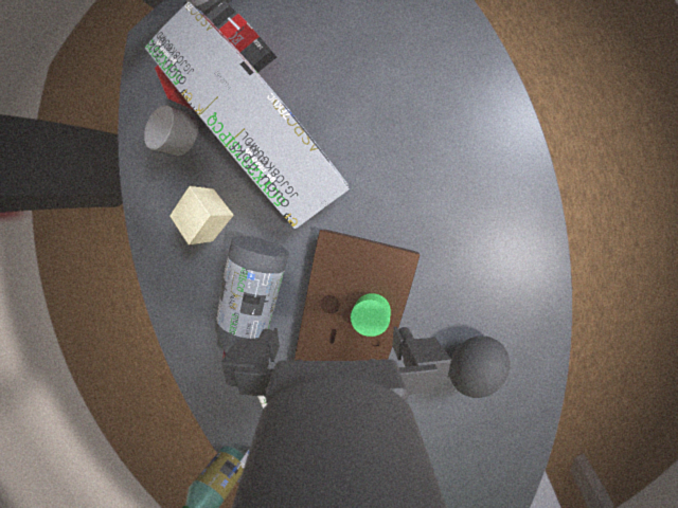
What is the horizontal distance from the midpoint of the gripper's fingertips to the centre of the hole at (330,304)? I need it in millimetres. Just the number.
18

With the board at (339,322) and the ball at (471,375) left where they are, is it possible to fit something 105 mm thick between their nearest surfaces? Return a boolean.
False

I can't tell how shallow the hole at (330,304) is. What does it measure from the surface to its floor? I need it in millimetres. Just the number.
8

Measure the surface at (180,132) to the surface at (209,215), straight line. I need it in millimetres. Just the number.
109

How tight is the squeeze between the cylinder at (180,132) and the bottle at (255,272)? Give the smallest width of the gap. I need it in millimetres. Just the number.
133

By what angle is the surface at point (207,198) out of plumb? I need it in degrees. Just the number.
0

